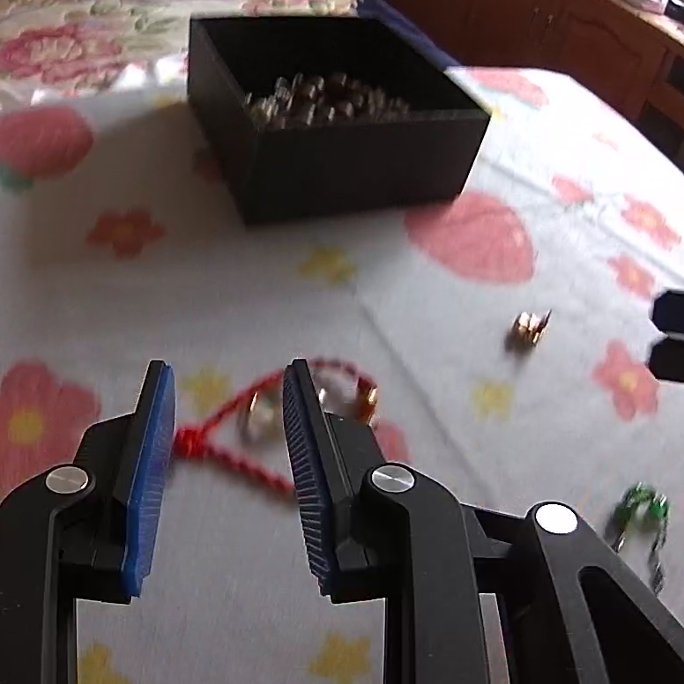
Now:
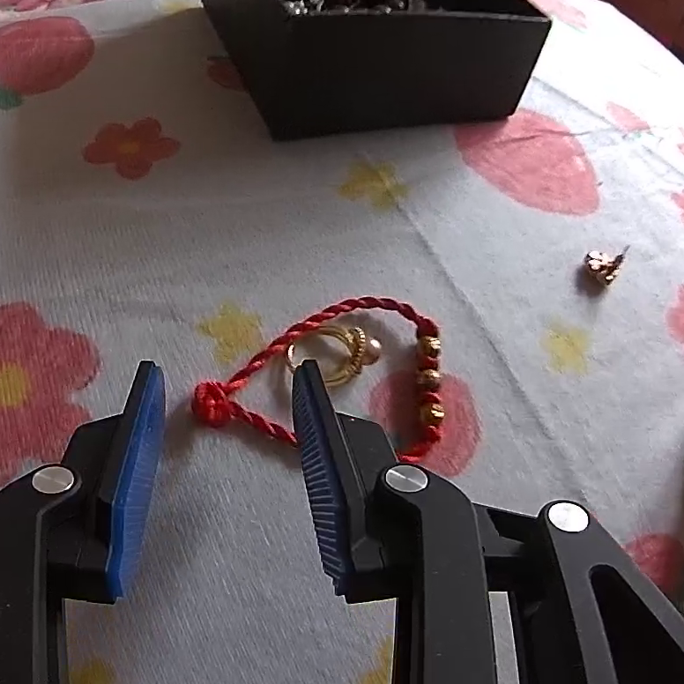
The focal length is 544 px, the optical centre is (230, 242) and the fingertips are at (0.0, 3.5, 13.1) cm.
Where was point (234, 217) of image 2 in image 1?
[210, 293]
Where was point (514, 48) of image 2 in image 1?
[456, 142]
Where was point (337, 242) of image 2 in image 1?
[295, 313]
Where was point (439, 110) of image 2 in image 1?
[392, 197]
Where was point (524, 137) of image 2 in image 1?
[468, 217]
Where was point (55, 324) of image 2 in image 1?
[65, 378]
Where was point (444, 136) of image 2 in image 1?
[394, 220]
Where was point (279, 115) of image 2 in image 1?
[250, 207]
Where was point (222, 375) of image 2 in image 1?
[198, 421]
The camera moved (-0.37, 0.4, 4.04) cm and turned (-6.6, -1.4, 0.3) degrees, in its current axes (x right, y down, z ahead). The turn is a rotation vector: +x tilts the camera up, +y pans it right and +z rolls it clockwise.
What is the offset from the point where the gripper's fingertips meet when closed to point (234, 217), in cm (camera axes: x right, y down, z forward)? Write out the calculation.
Match in image 1: (210, 293)
Lens distortion: too large to triangulate
Estimated depth ~ 18.5 cm
Right of the camera = (x - centre x) * depth / focal length = (234 - 230) * 18.5 / 544 = 0.1 cm
Down from the camera = (y - centre y) * depth / focal length = (217 - 242) * 18.5 / 544 = -0.9 cm
From the fingertips = (right, down, depth) - fingertips = (0.1, -0.9, 18.5) - (0.0, 3.5, 13.1) = (0.1, -4.4, 5.4) cm
Between the fingers? no
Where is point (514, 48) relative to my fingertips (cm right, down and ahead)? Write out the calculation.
Match in image 1: (456, 142)
Lens distortion: too large to triangulate
Estimated depth ~ 19.9 cm
Right of the camera ~ 12.1 cm
Down from the camera ~ -8.3 cm
From the fingertips = (right, down, depth) - fingertips = (12.1, -8.3, 19.9) - (0.0, 3.5, 13.1) = (12.1, -11.8, 6.8) cm
Between the fingers? no
